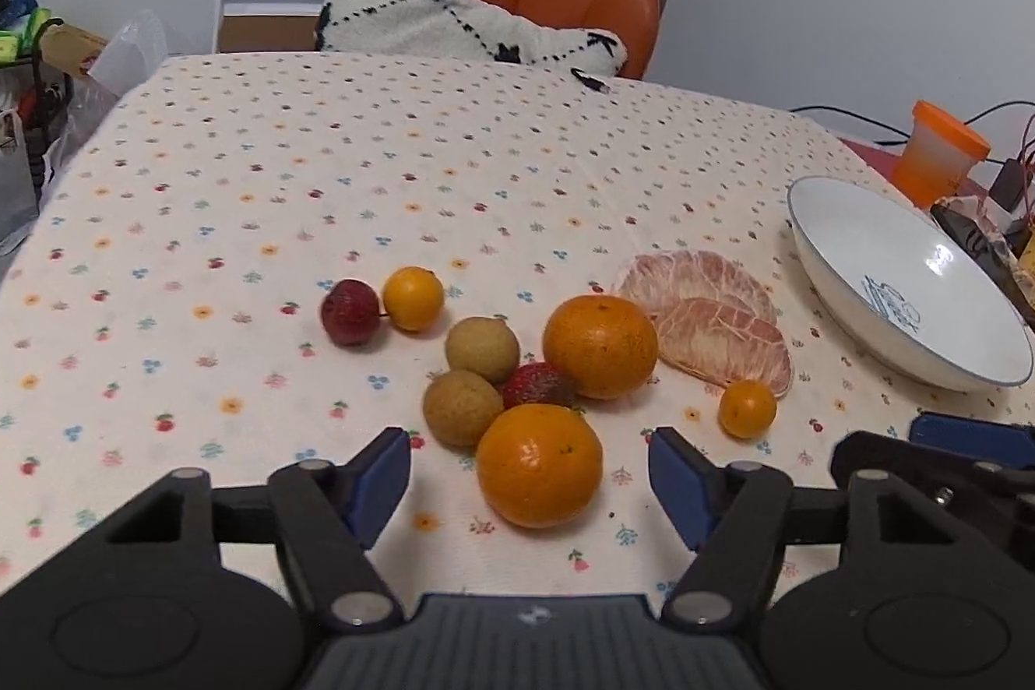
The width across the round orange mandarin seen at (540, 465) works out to 1.5 inches.
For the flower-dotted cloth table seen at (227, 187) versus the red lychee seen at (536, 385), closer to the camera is the red lychee.
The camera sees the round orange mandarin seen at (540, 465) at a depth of 6.4 inches.
